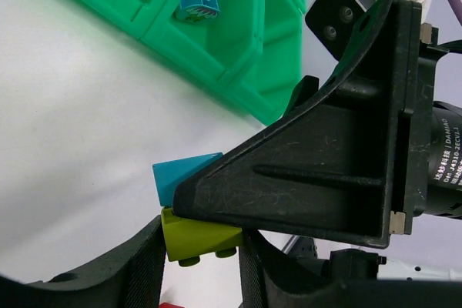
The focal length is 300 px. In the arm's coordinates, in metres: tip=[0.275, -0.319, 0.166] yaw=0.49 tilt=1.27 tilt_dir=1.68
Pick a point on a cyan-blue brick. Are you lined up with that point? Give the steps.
Cyan-blue brick: pixel (179, 179)
Going straight down, the gripper lands at: (202, 222)
Error right in the picture ≈ -0.027 m
Error up in the picture ≈ 0.015 m
Picture right, in the arm's axes = (cos(yaw), sin(yaw)) = (cos(0.49), sin(0.49)) = (0.882, 0.471)
Picture up, in the arm's axes = (-sin(yaw), cos(yaw)) = (-0.471, 0.882)
Move = error right × picture right + error up × picture up = -0.027 × (0.882, 0.471) + 0.015 × (-0.471, 0.882) = (-0.031, 0.001) m
Target = tip + move = (0.275, -0.319) + (-0.031, 0.001) = (0.244, -0.318) m
Length of the move = √((-0.031)² + 0.001²) = 0.031 m
Lined up (within 0.02 m)? 0.031 ≥ 0.02, so no
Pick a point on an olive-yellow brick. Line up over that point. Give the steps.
Olive-yellow brick: pixel (196, 239)
Going straight down, the gripper lands at: (202, 222)
Error right in the picture ≈ -0.022 m
Error up in the picture ≈ -0.009 m
Picture right, in the arm's axes = (cos(yaw), sin(yaw)) = (cos(0.49), sin(0.49)) = (0.882, 0.471)
Picture up, in the arm's axes = (-sin(yaw), cos(yaw)) = (-0.471, 0.882)
Move = error right × picture right + error up × picture up = -0.022 × (0.882, 0.471) + (-0.009) × (-0.471, 0.882) = (-0.015, -0.018) m
Target = tip + move = (0.275, -0.319) + (-0.015, -0.018) = (0.260, -0.337) m
Length of the move = √((-0.015)² + (-0.018)²) = 0.023 m
Lined up already (within 0.02 m)? 0.023 ≥ 0.02, so no
